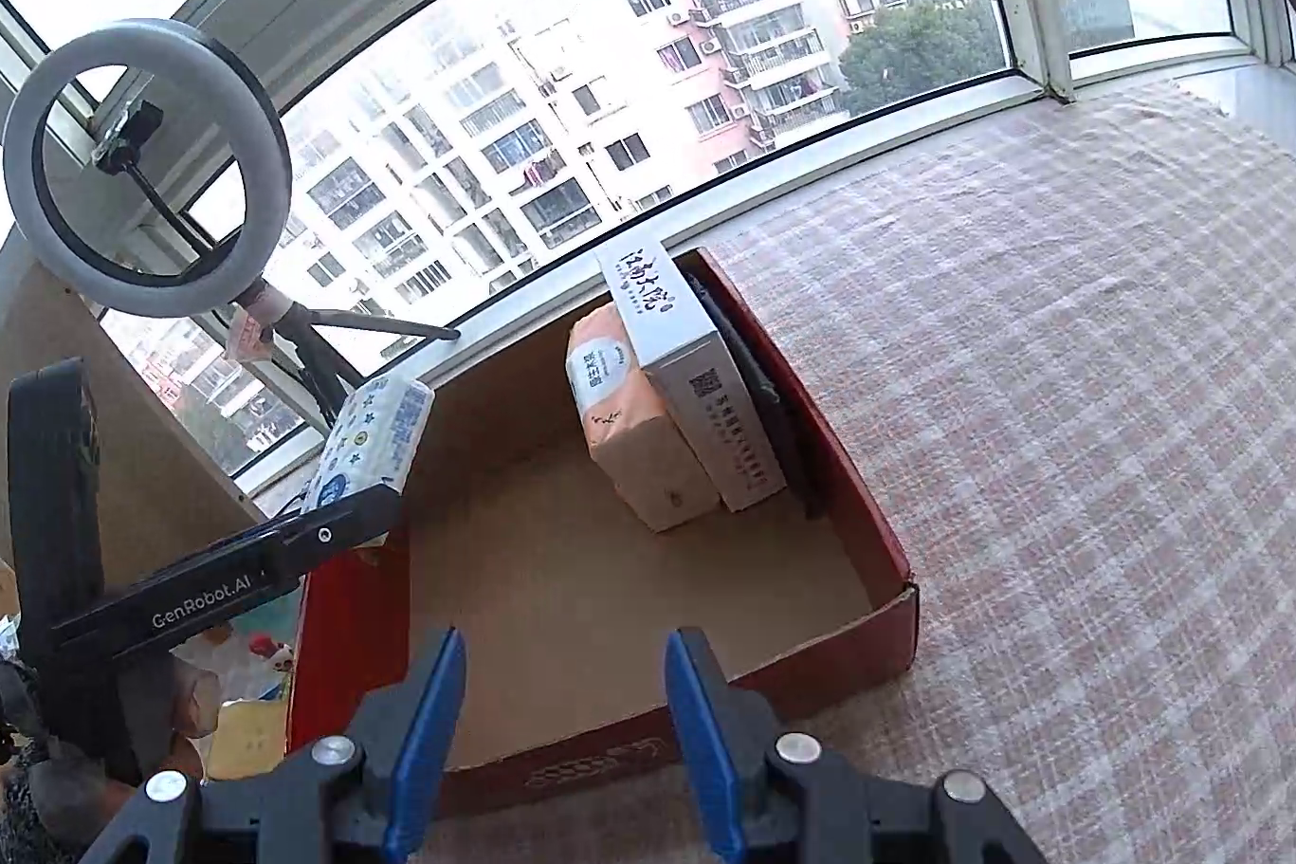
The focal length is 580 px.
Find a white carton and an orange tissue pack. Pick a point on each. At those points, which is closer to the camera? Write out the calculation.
White carton: pixel (690, 375), depth ≈ 23.9 cm
Orange tissue pack: pixel (639, 434), depth ≈ 27.3 cm
Depths: 23.9 < 27.3
Closer to the camera: white carton
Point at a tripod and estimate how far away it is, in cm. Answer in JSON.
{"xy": [143, 159], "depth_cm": 32.5}
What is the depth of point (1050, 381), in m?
0.242
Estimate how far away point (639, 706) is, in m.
0.279
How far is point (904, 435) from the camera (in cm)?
28.2
